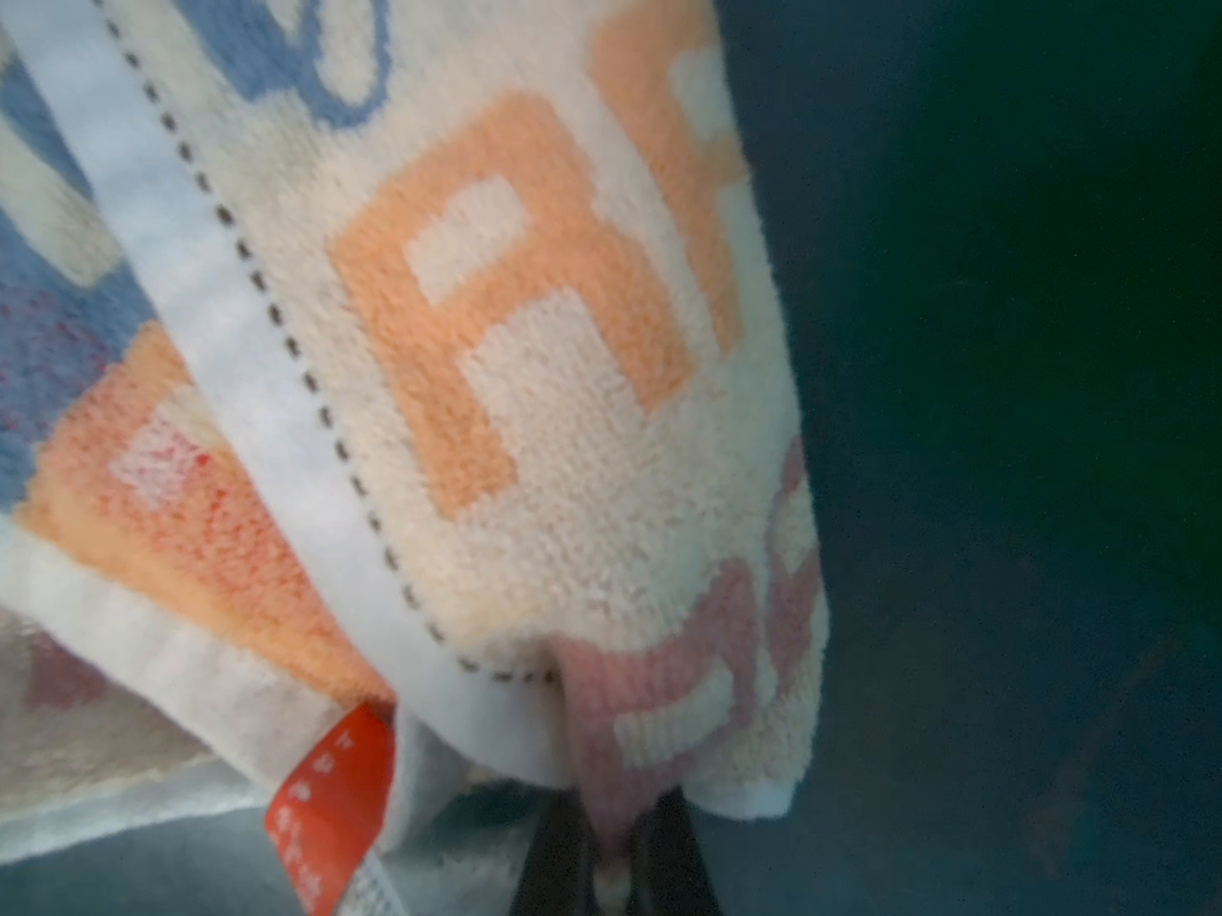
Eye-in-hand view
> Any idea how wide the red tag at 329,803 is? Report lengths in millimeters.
17 mm
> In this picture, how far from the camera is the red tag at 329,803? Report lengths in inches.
3.6 in
